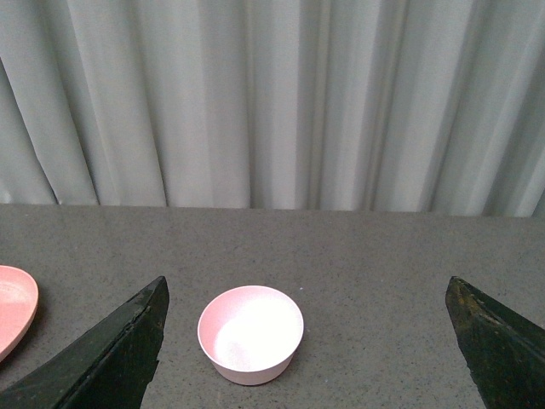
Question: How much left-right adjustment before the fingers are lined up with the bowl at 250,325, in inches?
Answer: 1.5 in to the left

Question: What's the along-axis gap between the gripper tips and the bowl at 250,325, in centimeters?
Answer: 22.8 cm

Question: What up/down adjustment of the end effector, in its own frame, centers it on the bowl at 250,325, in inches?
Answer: 11.1 in down

